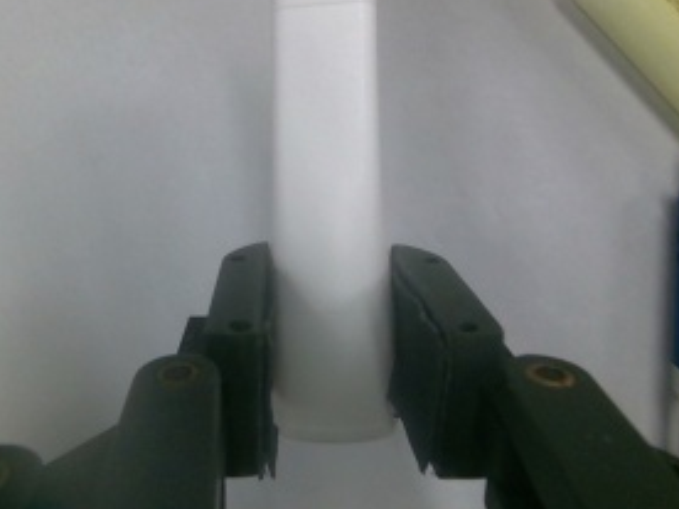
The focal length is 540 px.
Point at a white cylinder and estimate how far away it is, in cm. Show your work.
Location: (330, 367)
Opposite edges: (276, 201), (380, 201)
Apparent size = 380 - 276 = 104 px
Real size ~ 1.7 cm
Distance = focal length * real size / apparent size = 540 * 1.7 / 104 = 8.8 cm
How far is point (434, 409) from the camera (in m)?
0.073
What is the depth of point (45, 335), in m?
0.148
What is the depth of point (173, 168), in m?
0.154
